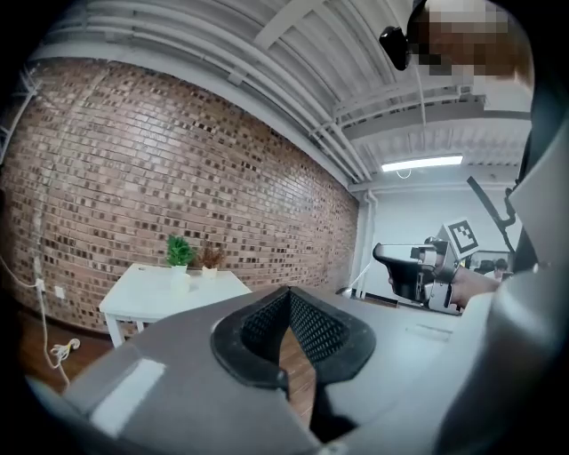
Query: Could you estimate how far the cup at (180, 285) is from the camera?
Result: Approx. 0.574 meters.
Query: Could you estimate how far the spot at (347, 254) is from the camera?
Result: Approx. 2.783 meters.
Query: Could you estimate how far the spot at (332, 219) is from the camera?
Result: Approx. 2.299 meters.
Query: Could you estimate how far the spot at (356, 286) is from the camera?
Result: Approx. 2.808 meters.
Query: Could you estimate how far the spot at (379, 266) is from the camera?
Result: Approx. 2.504 meters.
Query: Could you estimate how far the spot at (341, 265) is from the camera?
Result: Approx. 2.637 meters.
